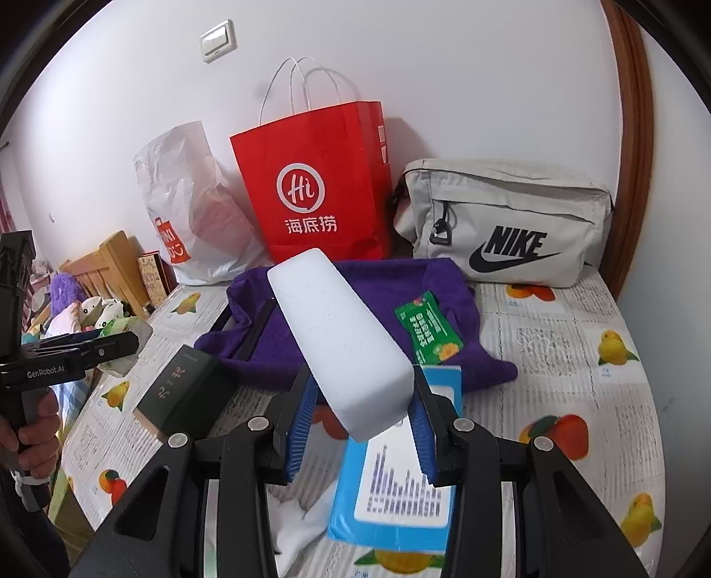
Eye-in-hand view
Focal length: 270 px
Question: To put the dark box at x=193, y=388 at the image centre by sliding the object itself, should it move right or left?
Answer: Right

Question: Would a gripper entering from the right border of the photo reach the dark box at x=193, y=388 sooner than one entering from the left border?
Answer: No

